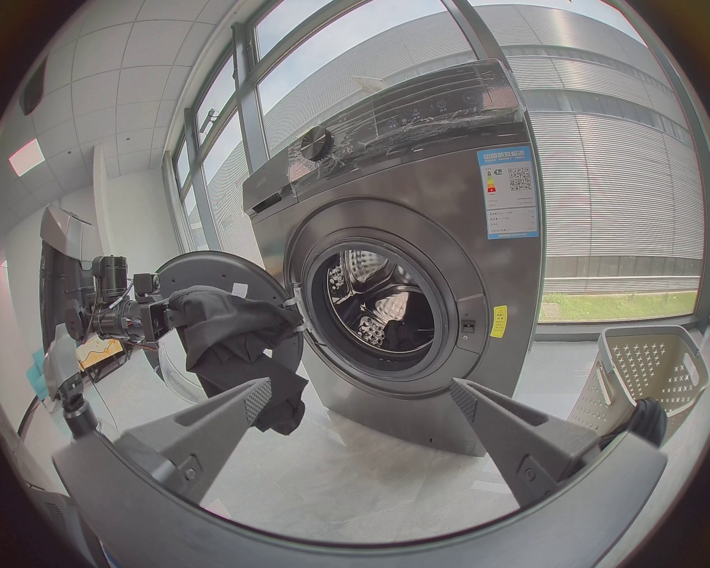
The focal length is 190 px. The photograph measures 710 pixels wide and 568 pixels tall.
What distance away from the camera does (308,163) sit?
29.5 centimetres

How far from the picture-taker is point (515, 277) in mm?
206

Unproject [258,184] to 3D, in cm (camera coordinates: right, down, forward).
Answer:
(-22.2, -22.8, 38.9)

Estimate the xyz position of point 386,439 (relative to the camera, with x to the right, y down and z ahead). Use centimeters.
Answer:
(10.4, 50.7, 51.0)

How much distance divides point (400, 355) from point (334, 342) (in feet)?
0.555

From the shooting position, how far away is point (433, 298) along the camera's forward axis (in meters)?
0.286

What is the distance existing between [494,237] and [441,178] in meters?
0.100

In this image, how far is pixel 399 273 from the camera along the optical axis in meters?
0.610

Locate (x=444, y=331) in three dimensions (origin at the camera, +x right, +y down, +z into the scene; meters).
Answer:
(0.150, 0.082, 0.297)

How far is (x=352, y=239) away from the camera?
1.061 feet

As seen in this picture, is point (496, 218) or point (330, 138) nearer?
point (496, 218)

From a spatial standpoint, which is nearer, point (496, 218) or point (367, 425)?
point (496, 218)

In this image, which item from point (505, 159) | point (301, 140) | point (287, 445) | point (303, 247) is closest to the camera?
point (505, 159)

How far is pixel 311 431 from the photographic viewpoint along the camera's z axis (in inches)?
23.24

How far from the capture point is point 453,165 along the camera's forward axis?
0.644ft

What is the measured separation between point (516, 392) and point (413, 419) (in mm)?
264

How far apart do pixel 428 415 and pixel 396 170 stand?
50.8 cm

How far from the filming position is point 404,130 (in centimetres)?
19.9

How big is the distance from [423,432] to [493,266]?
477mm

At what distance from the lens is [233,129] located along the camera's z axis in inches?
51.77

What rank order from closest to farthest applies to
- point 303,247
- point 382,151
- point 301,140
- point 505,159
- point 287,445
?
point 505,159 → point 382,151 → point 301,140 → point 303,247 → point 287,445

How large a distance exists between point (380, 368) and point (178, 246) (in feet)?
12.349
